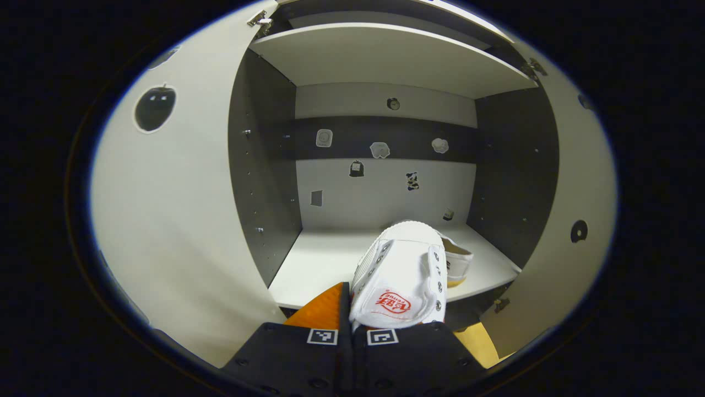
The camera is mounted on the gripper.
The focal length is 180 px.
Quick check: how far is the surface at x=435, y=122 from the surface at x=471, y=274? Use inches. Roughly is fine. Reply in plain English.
The surface at x=435, y=122 and the surface at x=471, y=274 sit about 16 in from each other.

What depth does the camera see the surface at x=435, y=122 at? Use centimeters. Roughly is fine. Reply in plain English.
The estimated depth of the surface at x=435, y=122 from the camera is 36 cm.

